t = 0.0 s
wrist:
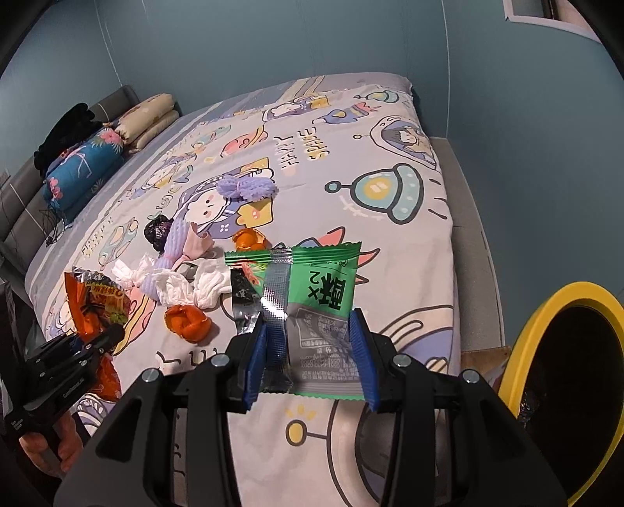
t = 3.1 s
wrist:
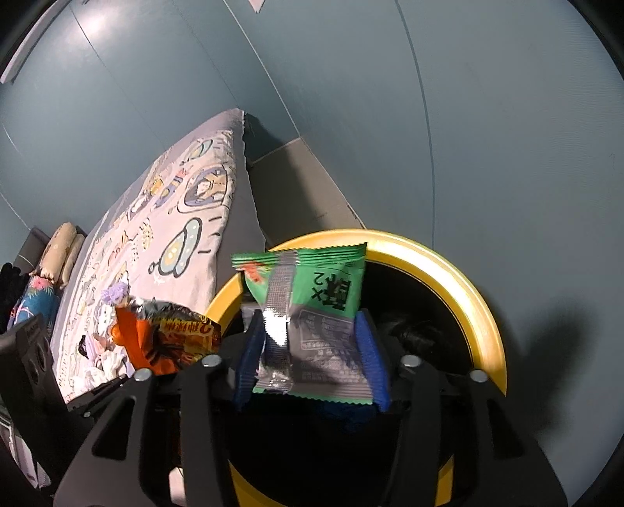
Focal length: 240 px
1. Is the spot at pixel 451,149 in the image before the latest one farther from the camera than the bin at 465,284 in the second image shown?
Yep
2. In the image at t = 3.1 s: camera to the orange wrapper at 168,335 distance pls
About 13.1 cm
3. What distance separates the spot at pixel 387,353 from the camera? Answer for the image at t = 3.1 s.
About 8.1 cm
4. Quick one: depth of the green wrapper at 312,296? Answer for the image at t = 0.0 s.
About 11.5 cm
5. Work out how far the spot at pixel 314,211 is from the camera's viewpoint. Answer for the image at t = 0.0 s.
About 38.1 cm
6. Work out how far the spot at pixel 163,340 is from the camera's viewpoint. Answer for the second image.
About 12.8 cm
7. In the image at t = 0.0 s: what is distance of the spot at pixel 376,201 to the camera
About 36.0 cm
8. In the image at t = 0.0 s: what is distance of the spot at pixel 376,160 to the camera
About 43.5 cm
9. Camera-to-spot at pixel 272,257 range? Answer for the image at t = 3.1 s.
About 13.0 cm
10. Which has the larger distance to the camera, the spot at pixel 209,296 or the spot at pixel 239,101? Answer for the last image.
The spot at pixel 239,101
